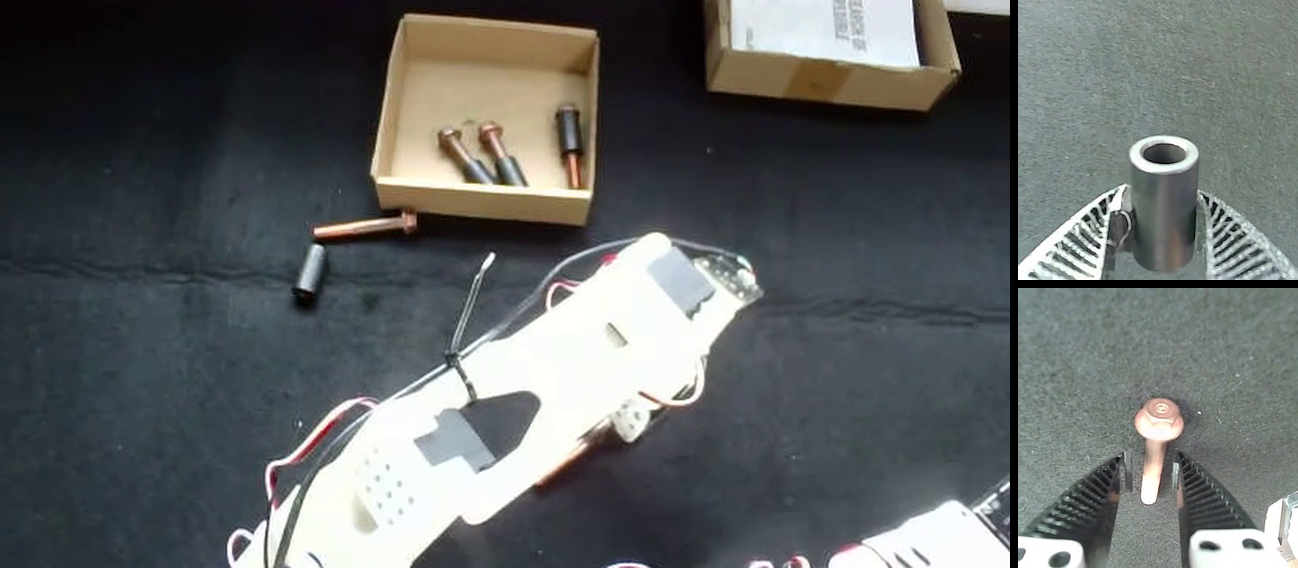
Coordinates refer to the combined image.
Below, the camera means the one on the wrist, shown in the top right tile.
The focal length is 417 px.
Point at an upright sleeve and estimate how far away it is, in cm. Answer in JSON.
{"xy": [1164, 192], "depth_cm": 10.4}
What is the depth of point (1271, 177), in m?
0.26
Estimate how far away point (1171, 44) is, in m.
0.30
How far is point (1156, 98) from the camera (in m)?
0.26
